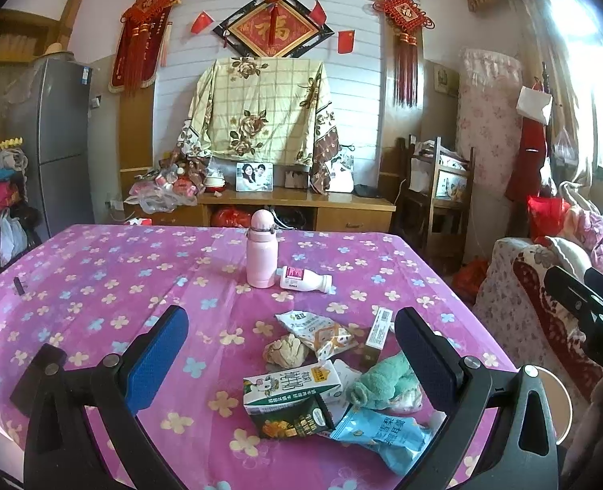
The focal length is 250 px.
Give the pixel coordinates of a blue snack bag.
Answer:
[379,429]

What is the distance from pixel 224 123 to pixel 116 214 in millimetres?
1255

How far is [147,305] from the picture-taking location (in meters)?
0.427

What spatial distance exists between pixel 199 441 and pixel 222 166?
1.647 meters

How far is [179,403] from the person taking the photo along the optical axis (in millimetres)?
253

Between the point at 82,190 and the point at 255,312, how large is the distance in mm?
1785

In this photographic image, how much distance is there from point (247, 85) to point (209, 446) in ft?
5.727

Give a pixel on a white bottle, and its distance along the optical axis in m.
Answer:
(305, 279), 0.515 m

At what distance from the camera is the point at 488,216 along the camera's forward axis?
1.422m

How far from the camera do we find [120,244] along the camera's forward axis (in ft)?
2.181

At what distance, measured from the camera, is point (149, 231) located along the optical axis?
78.3 cm

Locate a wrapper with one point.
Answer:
[315,333]

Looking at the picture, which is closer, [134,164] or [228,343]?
[228,343]

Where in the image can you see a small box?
(379,329)

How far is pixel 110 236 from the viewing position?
2.335 ft

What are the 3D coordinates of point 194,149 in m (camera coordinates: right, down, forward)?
(-0.688, -0.618, 1.406)

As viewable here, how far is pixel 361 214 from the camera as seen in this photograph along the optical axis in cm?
157.3

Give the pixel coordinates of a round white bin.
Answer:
(551, 401)

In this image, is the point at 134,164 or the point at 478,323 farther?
the point at 134,164

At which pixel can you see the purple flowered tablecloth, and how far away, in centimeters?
[94,285], 44.6 centimeters

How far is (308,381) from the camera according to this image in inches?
10.37

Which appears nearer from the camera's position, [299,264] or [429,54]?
[299,264]

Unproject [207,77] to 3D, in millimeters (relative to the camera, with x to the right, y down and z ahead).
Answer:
(-612, -1108, 1273)
